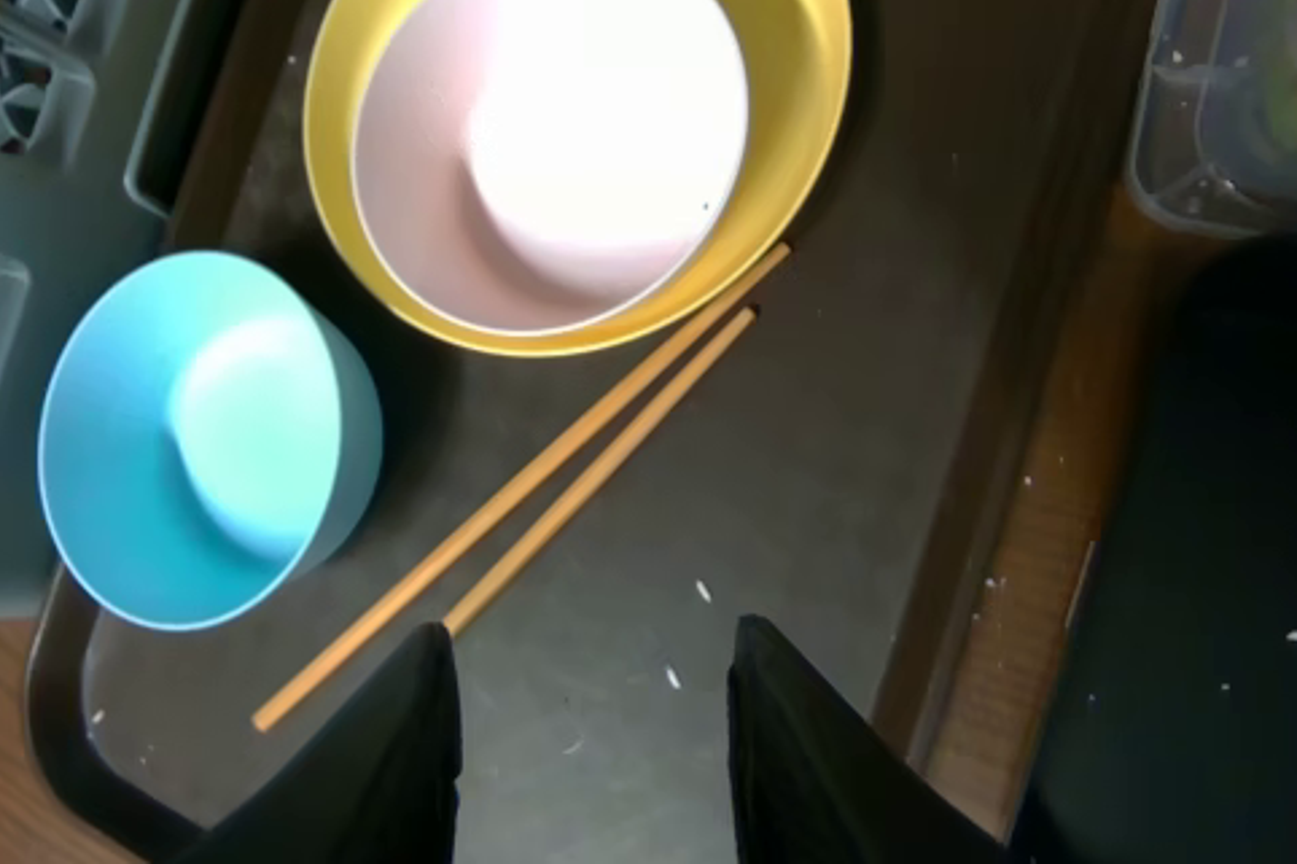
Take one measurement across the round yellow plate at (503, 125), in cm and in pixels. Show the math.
True span ≈ 18.2 cm
Endpoints: (305, 125), (838, 125)
Apparent span = 838 - 305 = 533 px
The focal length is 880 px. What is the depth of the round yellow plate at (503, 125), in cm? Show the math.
Distance = focal length * true span / apparent span = 880 * 18.2 / 533 = 30.0 cm
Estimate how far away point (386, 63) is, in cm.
27.6
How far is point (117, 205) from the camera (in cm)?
31.7
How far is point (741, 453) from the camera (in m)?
0.27
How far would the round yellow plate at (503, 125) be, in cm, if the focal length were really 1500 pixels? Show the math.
Distance = focal length * true span / apparent span = 1500 * 18.2 / 533 = 51.2 cm
